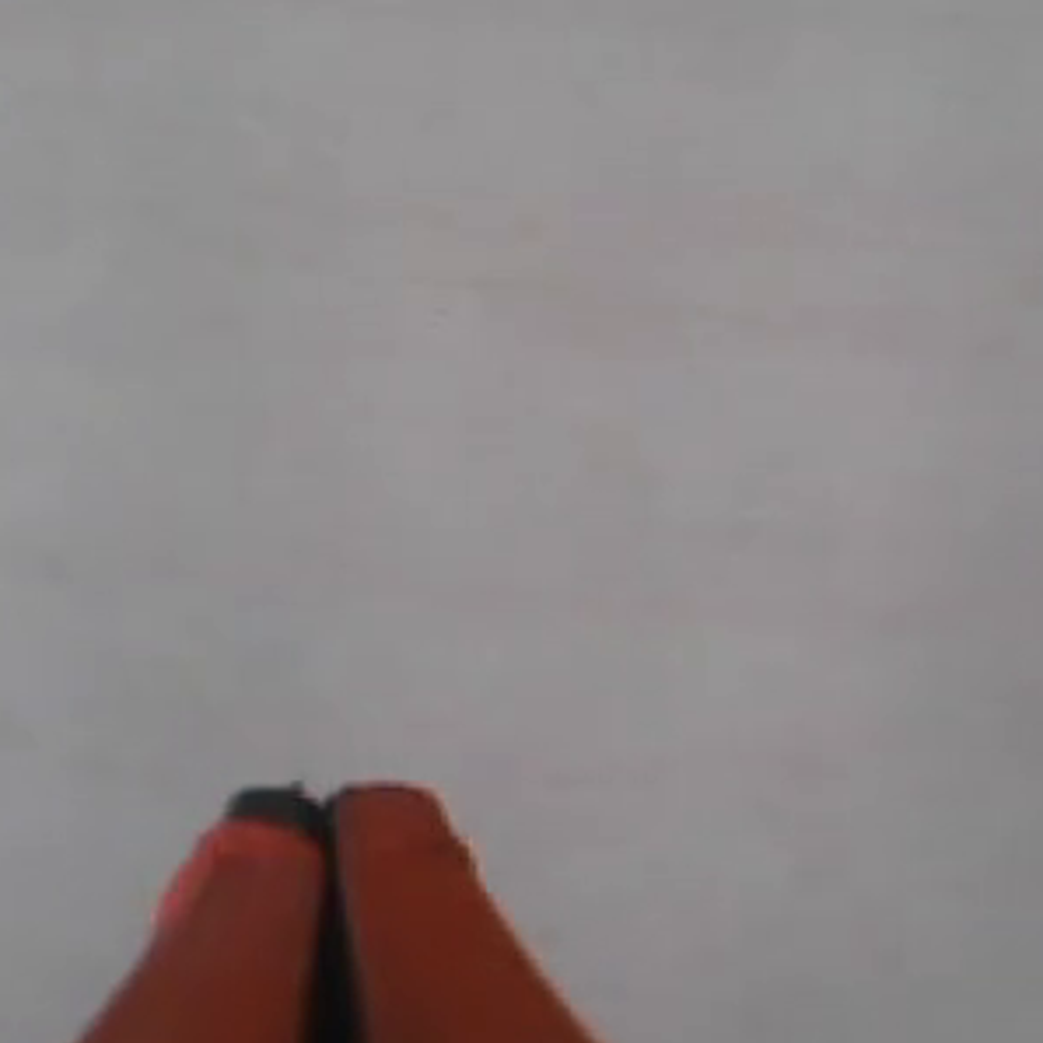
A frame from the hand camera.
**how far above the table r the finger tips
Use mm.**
Approx. 105 mm

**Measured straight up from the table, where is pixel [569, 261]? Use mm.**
Approx. 0 mm

